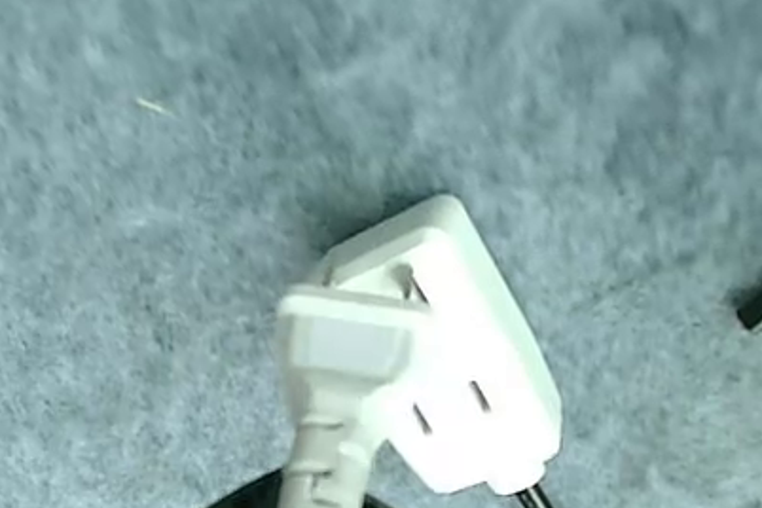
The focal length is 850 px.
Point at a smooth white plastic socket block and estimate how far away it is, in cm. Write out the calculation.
Pixel: (480, 416)
Endpoints: (388, 220), (509, 494)
Apparent size = √((509 - 388)² + (494 - 220)²) = 300 px
True size ≈ 5.5 cm
Distance from the camera = focal length · true size / apparent size = 850 · 5.5 / 300 = 15.6 cm
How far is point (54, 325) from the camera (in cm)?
18.5
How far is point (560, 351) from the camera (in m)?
0.160
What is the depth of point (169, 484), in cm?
20.0
